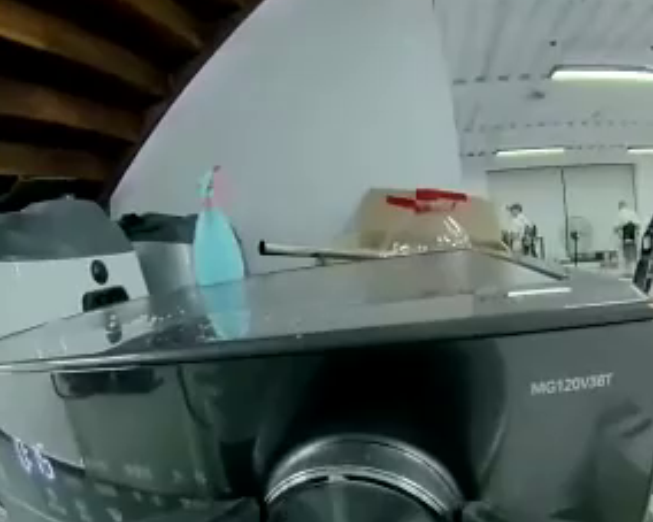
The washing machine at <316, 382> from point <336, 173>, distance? about 62.7 in
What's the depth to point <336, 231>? about 65.0 in
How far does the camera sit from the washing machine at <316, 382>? about 3.9 in
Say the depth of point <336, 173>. about 64.1 in
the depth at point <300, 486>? about 3.1 in
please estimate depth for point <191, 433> about 4.3 in
